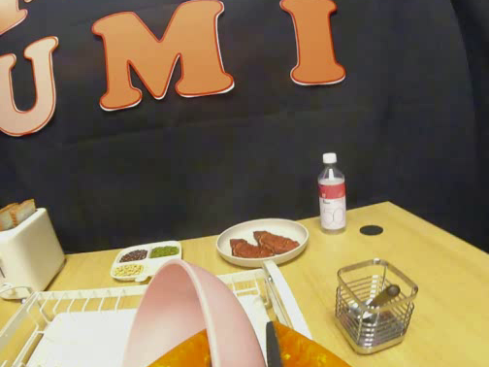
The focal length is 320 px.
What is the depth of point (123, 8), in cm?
68.0
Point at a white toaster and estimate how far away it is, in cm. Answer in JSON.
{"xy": [19, 252], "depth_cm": 49.1}
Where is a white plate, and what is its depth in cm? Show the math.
Location: (286, 228)
Endpoints: (217, 249), (307, 236)
Apparent span = sqrt((307 - 217)^2 + (249 - 236)^2) = 91 px
True span ≈ 19.8 cm
Distance from the camera = focal length * true span / apparent span = 320 * 19.8 / 91 = 69.6 cm
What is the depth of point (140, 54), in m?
0.723
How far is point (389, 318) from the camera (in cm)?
30.8
